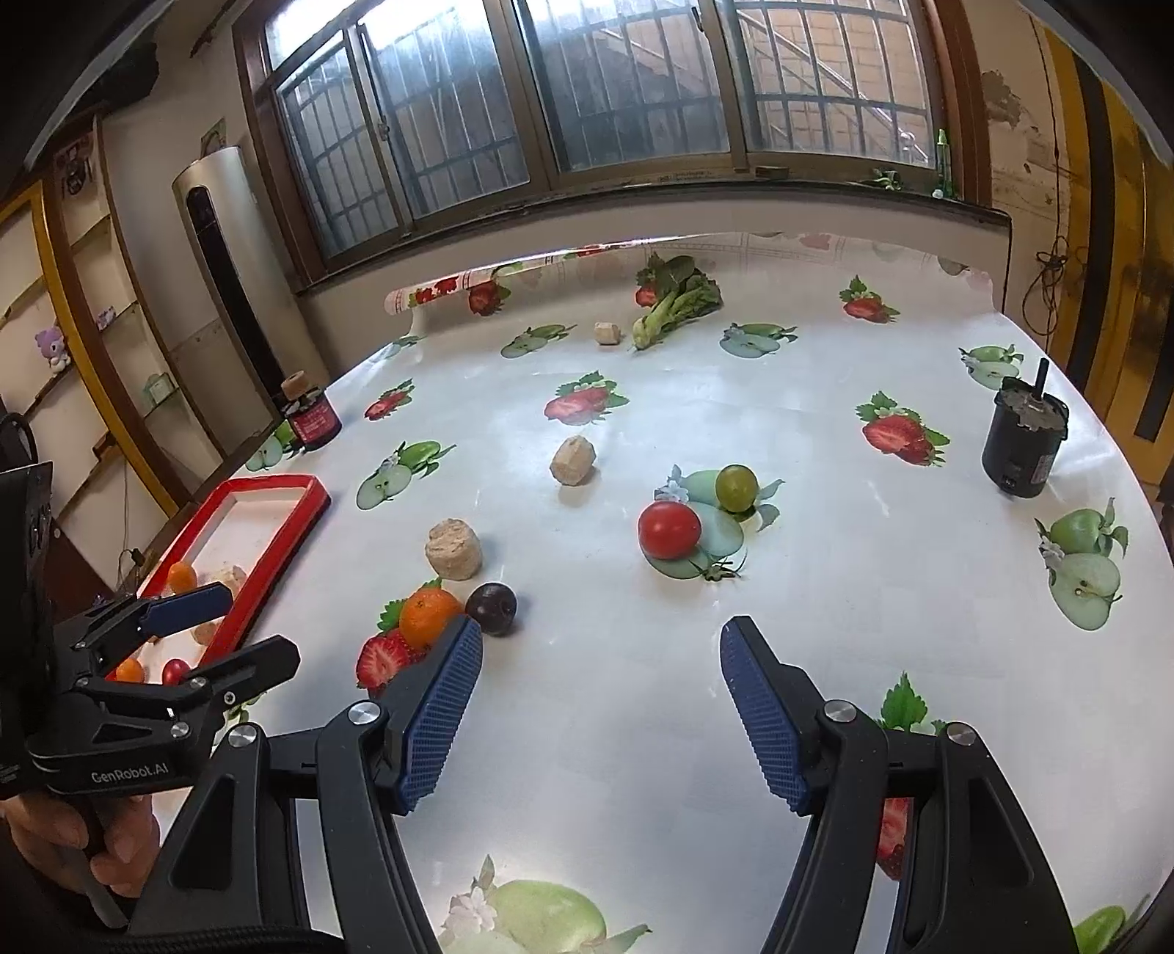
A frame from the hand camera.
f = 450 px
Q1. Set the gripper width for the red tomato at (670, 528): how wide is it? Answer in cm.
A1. About 3.3 centimetres.

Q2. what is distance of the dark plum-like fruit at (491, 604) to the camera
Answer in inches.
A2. Maybe 8.8 inches.

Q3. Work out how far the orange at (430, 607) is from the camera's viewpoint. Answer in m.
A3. I'd say 0.215 metres.

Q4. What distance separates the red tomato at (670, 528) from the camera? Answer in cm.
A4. Around 23.2 centimetres.

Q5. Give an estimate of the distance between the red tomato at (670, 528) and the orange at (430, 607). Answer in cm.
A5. About 13.0 centimetres, straight-line.

